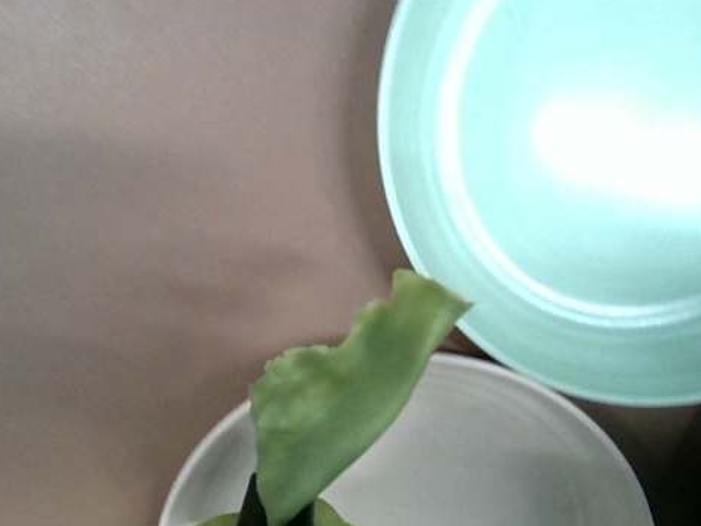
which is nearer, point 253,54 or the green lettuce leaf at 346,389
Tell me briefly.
The green lettuce leaf at 346,389, I think.
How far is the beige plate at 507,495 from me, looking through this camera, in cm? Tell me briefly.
Around 23.7 cm.
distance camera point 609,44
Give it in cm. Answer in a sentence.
Point 609,44 sits about 21.1 cm away.
